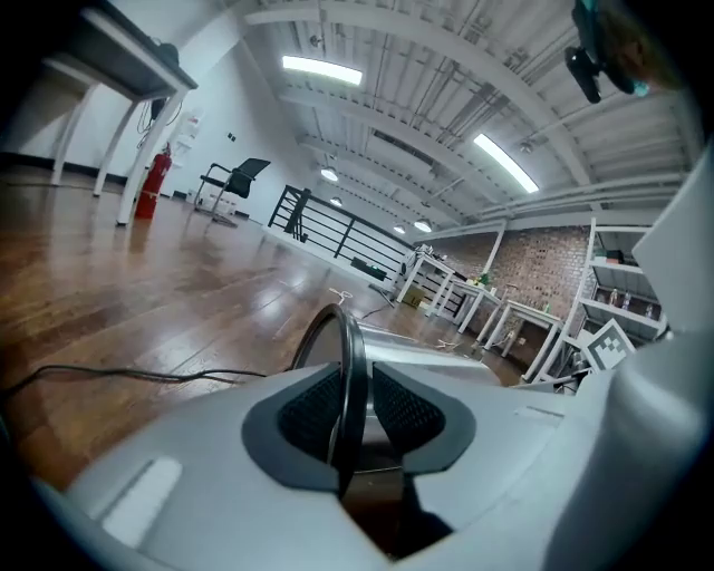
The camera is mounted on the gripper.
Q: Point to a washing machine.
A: There isn't a washing machine in this view.
